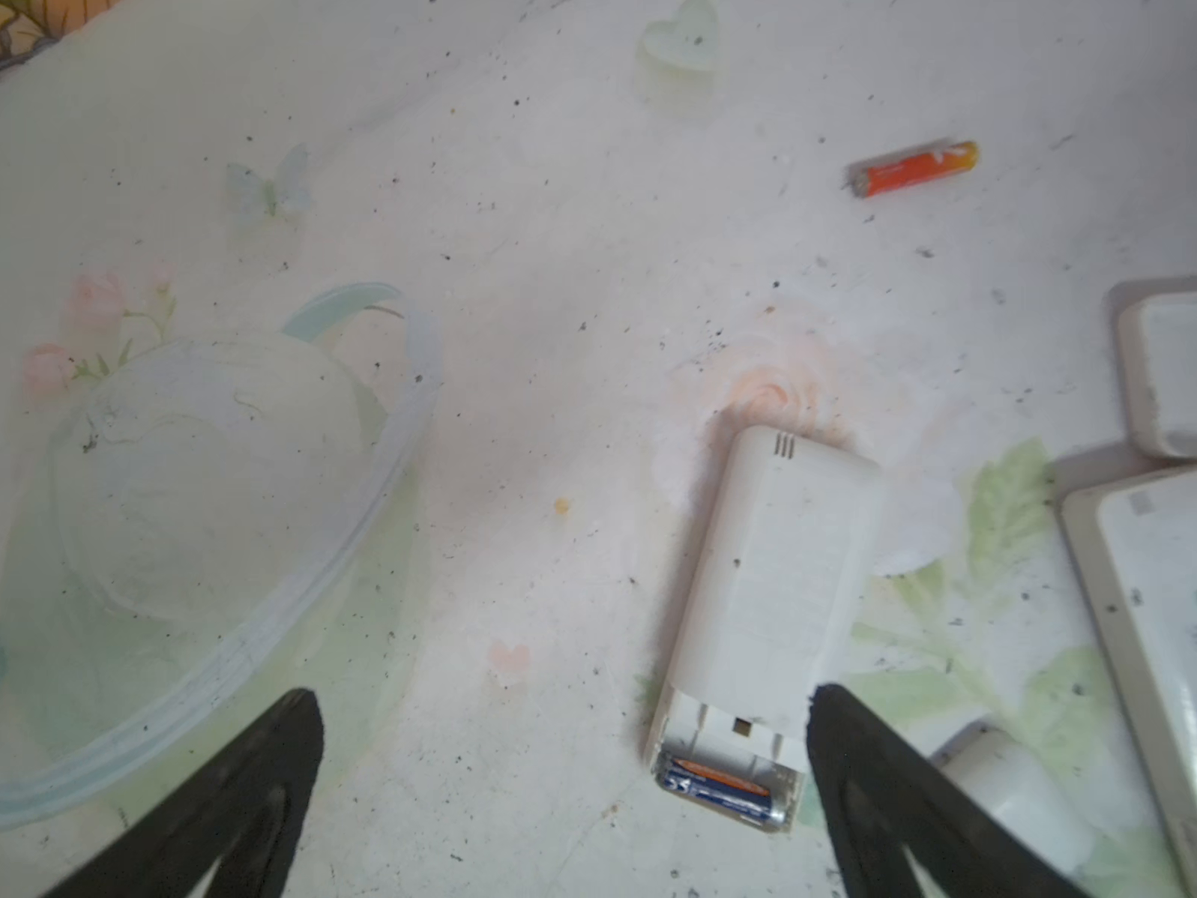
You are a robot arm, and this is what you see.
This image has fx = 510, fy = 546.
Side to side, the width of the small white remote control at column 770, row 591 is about 54 mm.
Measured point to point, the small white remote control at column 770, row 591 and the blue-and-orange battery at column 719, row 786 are 67 mm apart.
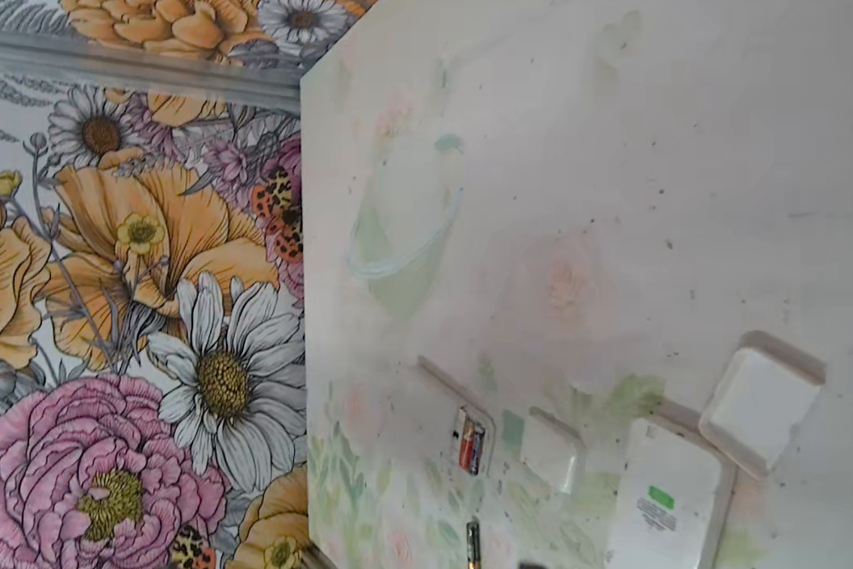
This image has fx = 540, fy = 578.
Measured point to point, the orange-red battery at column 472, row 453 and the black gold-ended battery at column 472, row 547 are 82 mm apart.
